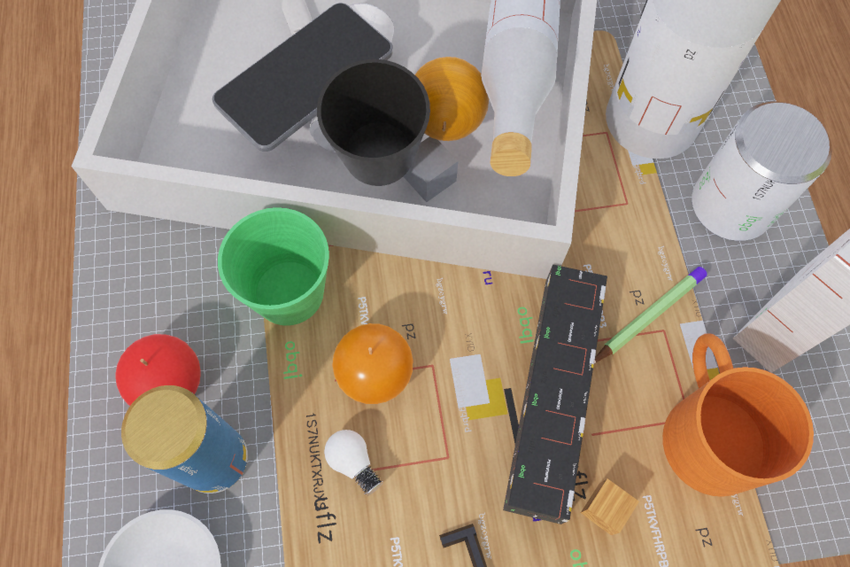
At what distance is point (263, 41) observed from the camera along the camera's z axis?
2.444 ft

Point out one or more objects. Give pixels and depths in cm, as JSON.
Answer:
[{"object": "bottle", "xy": [518, 75], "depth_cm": 58.6}, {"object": "pencil", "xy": [652, 314], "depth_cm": 63.5}]

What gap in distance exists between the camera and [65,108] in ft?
4.75

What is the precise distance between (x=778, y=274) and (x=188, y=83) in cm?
56.6

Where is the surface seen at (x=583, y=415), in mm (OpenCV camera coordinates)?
(119, 99, 575)

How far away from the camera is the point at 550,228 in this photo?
592 mm

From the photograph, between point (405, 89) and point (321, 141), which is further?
point (321, 141)

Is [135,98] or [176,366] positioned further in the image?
[135,98]

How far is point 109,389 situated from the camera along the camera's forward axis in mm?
620

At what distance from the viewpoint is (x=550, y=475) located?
1.831 ft

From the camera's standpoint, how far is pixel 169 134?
0.70 m

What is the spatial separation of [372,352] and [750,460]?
30.8cm

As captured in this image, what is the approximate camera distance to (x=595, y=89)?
730mm

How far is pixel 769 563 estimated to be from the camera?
1.878 ft

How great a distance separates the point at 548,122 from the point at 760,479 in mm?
362

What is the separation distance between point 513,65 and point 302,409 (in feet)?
1.04

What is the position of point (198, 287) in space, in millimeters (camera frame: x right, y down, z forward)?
(-194, 3, 654)

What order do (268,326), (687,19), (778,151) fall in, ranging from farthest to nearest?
(268,326)
(778,151)
(687,19)
